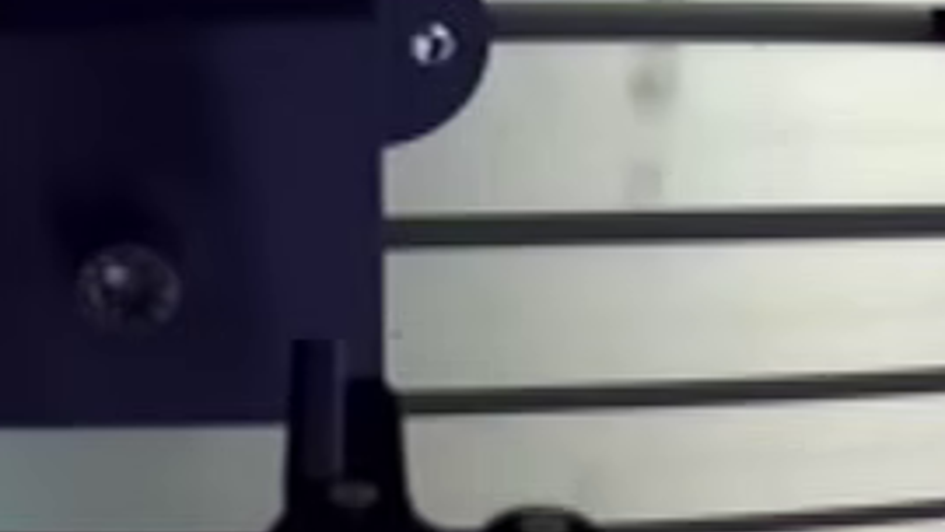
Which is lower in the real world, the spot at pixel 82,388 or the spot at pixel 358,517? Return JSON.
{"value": "spot at pixel 82,388"}
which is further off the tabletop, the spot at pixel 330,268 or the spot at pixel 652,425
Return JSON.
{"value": "spot at pixel 330,268"}
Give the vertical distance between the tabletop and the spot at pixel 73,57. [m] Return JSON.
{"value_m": 0.070}
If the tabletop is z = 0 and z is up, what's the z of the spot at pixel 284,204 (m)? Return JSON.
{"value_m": 0.070}
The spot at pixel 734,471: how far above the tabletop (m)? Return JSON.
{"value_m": 0.000}
